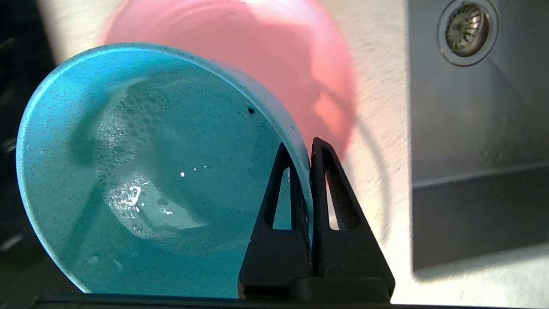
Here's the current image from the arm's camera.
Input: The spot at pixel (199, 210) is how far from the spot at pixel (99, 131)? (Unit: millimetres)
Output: 75 millimetres
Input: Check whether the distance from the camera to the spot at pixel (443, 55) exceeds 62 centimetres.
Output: no
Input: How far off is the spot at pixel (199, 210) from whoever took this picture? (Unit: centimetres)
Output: 17.8 centimetres
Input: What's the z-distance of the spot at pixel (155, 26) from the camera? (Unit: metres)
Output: 0.207 metres
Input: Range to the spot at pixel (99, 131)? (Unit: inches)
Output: 6.5 inches
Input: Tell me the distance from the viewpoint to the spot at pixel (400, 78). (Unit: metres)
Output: 0.252 metres
